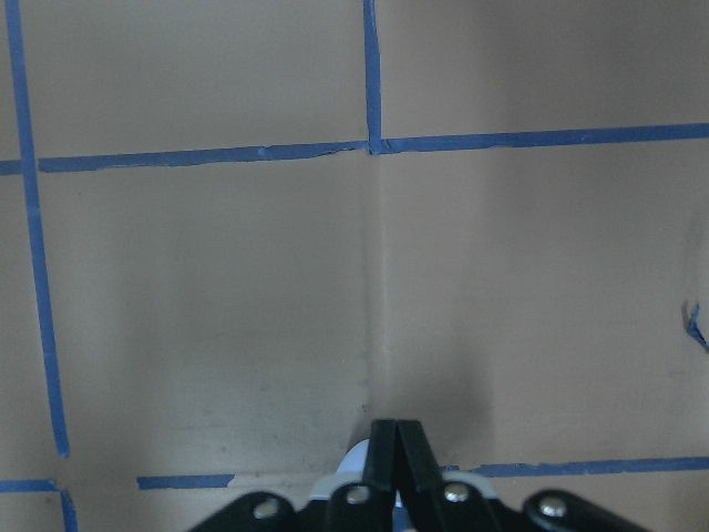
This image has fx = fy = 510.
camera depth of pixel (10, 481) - 0.388m.
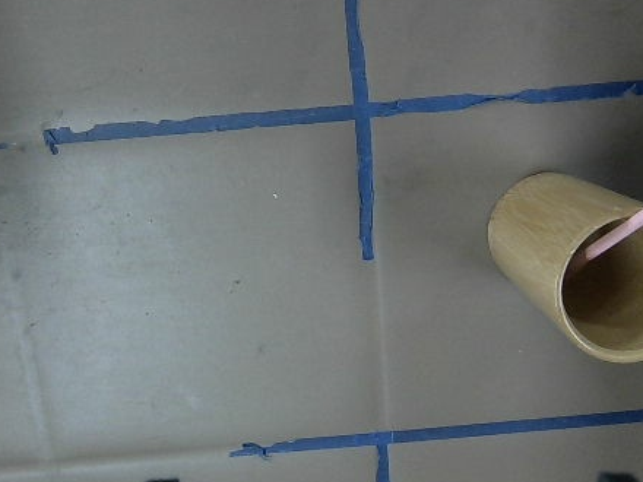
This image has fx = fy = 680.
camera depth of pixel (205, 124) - 0.441m.
